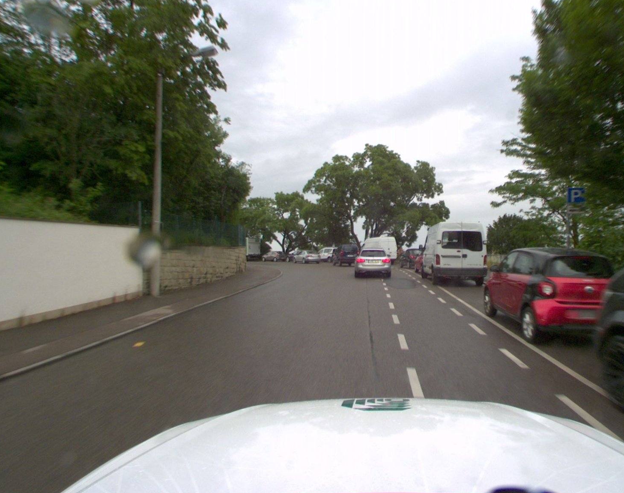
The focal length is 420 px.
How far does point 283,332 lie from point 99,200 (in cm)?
1138

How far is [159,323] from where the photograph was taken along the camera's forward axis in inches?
393

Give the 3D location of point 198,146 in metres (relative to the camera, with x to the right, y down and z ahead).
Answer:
(-4.01, -3.64, 15.95)

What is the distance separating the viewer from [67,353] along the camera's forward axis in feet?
24.0

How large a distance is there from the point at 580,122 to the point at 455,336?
3964 millimetres

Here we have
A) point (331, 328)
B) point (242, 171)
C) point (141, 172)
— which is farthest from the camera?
point (242, 171)

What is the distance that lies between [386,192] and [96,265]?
3350 cm

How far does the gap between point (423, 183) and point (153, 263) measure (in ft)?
120

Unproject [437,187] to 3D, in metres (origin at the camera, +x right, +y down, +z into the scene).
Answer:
(14.64, -6.72, 46.02)

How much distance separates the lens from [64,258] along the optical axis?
11287mm

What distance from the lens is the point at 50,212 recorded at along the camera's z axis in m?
12.2

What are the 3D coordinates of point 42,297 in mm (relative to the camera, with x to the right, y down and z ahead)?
(-6076, 1149, 10593)

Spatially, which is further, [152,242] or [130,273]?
[152,242]

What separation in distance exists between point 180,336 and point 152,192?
9.49 m

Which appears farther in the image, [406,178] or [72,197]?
[406,178]

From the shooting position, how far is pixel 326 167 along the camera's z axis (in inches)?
1967

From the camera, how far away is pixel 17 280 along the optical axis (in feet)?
32.6

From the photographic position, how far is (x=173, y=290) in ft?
54.1

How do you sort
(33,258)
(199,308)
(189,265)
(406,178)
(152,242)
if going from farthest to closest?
(406,178) > (189,265) > (152,242) > (199,308) > (33,258)

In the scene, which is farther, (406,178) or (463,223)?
(406,178)

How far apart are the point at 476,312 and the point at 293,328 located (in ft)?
14.2

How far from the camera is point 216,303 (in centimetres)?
1260

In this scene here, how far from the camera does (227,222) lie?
2723cm
